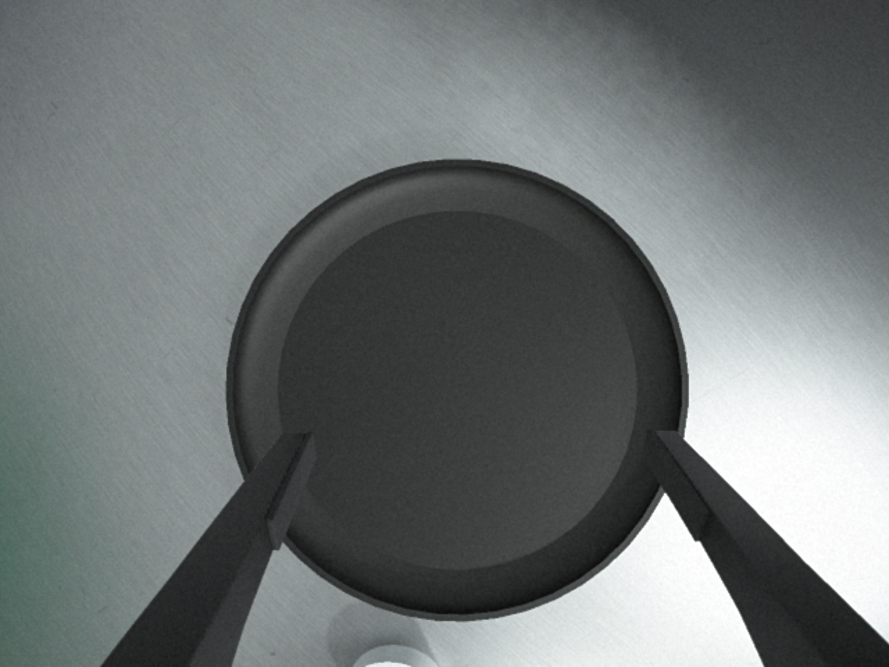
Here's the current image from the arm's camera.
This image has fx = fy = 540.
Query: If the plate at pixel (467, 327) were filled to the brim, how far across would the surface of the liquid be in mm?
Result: 155
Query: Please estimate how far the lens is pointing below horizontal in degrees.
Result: 83
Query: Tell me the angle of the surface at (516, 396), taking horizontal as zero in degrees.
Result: 0
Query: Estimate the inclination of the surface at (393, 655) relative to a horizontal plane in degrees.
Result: 90
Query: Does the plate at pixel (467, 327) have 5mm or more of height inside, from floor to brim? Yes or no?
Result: yes
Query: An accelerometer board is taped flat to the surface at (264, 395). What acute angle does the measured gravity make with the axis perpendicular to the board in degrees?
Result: 23
